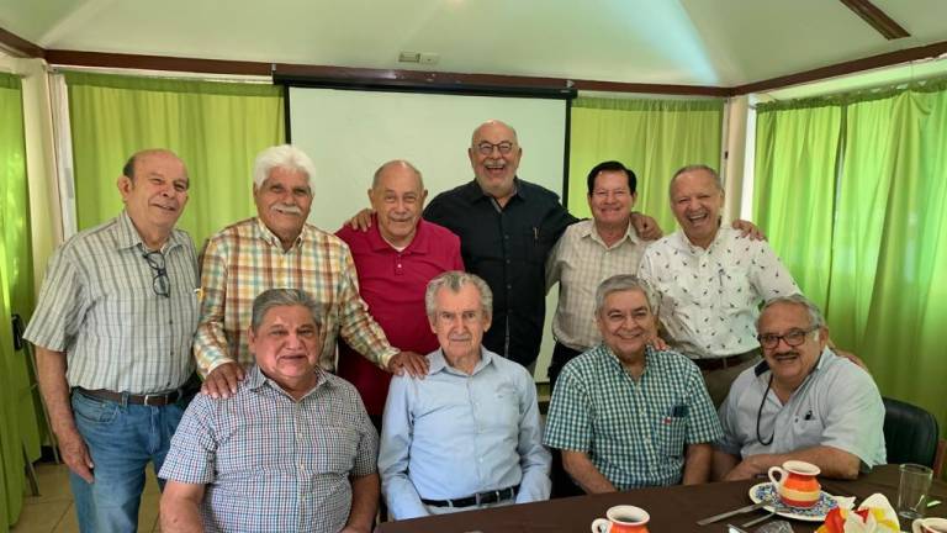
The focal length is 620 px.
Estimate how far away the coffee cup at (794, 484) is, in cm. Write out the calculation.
Opposite edges: (768, 473), (820, 473)
Actual span: about 13.0 cm
Span in the image = 820 - 768 = 52 px
Distance = focal length * actual span / span in the image = 620 * 13.0 / 52 = 155.0 cm
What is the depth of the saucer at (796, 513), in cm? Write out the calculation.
Opposite edges: (747, 492), (837, 507)
Actual span: about 22.7 cm
Span in the image = sqrt((837 - 747)^2 + (507 - 492)^2) = 91 px
Distance = focal length * actual span / span in the image = 620 * 22.7 / 91 = 154.7 cm
